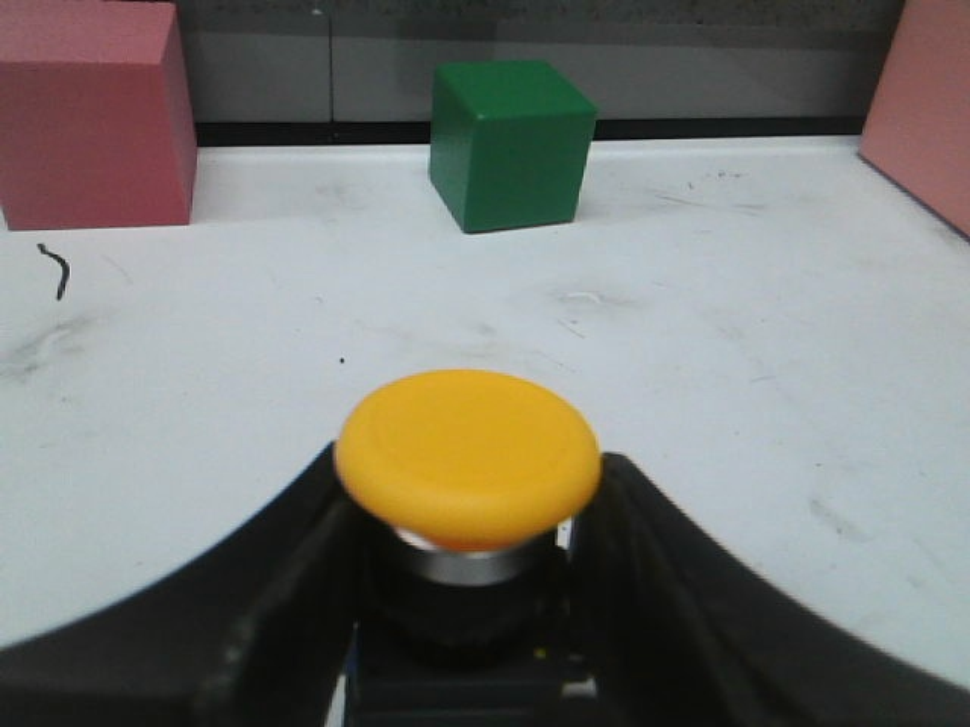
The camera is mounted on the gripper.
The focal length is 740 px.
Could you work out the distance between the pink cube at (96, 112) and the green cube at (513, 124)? roughly 5.4 in
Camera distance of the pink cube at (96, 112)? The camera is 9.5 in from the pink cube at (96, 112).
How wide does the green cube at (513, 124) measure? It's about 2.6 in across.
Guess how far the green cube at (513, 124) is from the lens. The depth is 10.5 in.
